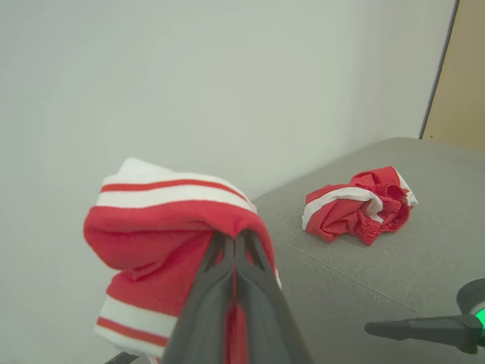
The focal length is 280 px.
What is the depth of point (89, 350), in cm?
54.8
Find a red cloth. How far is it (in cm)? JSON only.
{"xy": [362, 207], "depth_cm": 48.1}
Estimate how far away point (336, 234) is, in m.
0.492
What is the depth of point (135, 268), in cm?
11.5
